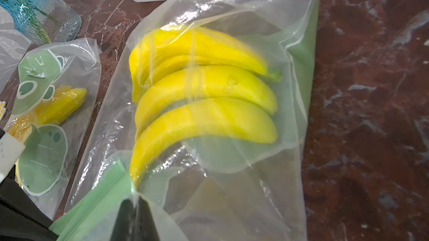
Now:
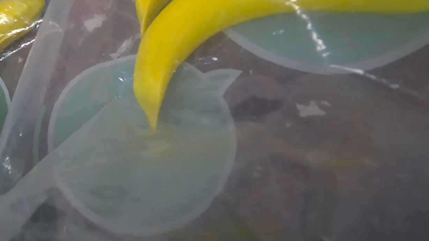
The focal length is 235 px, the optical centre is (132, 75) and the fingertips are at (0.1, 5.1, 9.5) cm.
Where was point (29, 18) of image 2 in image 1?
[78, 101]
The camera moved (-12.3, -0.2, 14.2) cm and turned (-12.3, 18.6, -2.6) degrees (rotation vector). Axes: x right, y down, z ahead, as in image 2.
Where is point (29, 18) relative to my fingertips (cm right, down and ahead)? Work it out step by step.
Same point in image 1: (78, 101)
Lens distortion: small
Corrected for the turn = (78, 101) rotated by (12.3, -18.6, 2.6) degrees = (-13, 45)
Shift in x = -13 - 29 = -42 px
Pixels from centre = -13 - 132 = -145 px
Depth = (focal length * move right - pixels from centre * move ahead) / shift = (235 * (-12.3) - (-145) * 14.2) / (-42) = (-2890.5 - (-2059)) / (-42) = -831.5 / (-42) = 19.8 cm
Right of the camera ≈ -8.7 cm
Down from the camera ≈ -4.5 cm
Offset = (right, down, depth) - fingertips = (-8.7, -4.5, 19.8) - (0.1, 5.1, 9.5) = (-8.8, -9.6, 10.3) cm
Would the fingertips close on that exact spot? no
